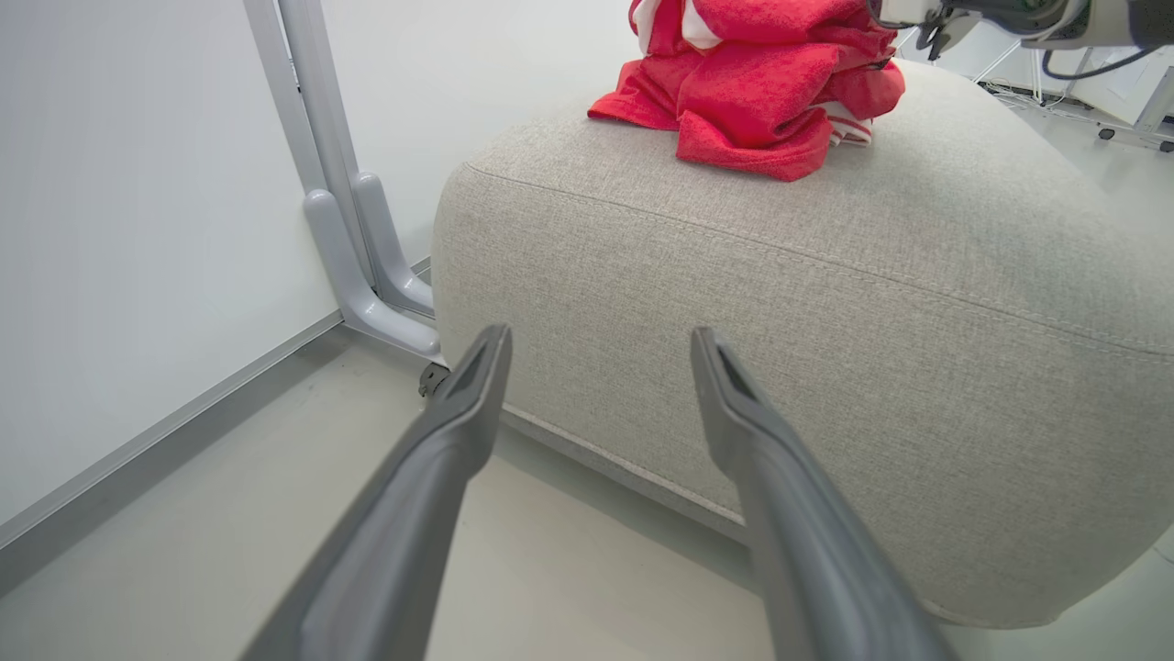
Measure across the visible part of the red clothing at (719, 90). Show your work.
Physical size ≈ 19.7 cm
Edges: (615, 90), (902, 90)
Apparent size = 902 − 615 = 287 px
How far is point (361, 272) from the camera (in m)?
0.57
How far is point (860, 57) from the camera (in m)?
0.26
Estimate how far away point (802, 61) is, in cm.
25.2
